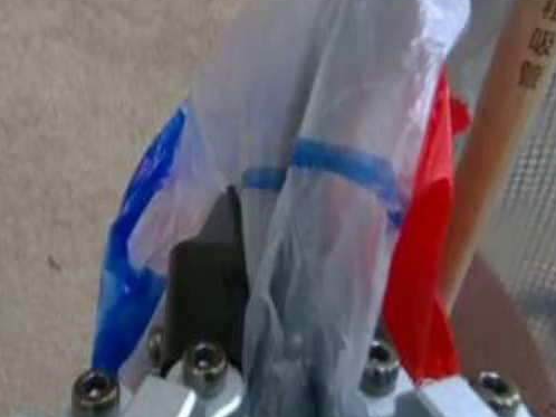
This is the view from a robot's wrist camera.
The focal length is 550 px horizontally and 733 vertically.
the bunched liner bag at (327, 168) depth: 9.5 cm.
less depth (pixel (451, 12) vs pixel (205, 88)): Pixel (451, 12).
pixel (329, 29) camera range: 10.3 cm.
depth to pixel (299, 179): 9.8 cm.
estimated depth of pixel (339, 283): 9.4 cm.
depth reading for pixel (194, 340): 10.3 cm.
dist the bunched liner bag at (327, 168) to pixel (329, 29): 2.1 cm.
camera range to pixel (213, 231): 11.7 cm.
